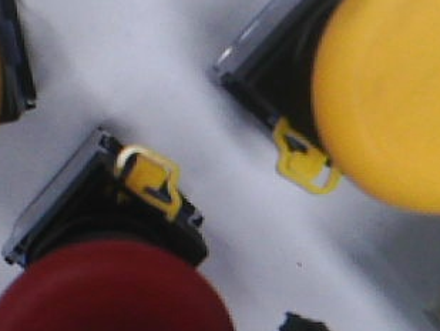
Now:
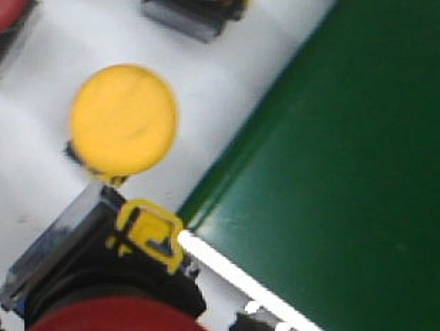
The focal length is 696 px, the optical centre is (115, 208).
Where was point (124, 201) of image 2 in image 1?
moved
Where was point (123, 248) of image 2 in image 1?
moved
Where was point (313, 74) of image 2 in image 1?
out of view
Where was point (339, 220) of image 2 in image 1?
out of view
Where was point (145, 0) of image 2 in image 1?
out of view
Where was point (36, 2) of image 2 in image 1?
out of view
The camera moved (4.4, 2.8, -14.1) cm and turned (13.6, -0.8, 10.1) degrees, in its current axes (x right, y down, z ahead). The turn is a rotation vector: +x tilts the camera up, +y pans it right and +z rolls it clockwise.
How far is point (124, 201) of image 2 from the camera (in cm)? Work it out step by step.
In image 1: it moved, so can't triangulate
Estimated depth ≈ 15.2 cm
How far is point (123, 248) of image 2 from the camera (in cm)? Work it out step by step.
In image 1: it moved, so can't triangulate
Estimated depth ≈ 14.8 cm
